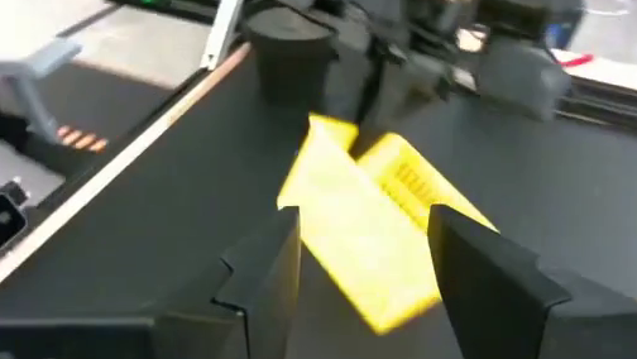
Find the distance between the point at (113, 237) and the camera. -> The depth is 36.8 cm.
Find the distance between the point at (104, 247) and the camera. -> The depth is 36.0 cm.
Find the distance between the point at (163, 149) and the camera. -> The depth is 44.8 cm.
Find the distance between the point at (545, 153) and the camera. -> The depth is 46.2 cm.
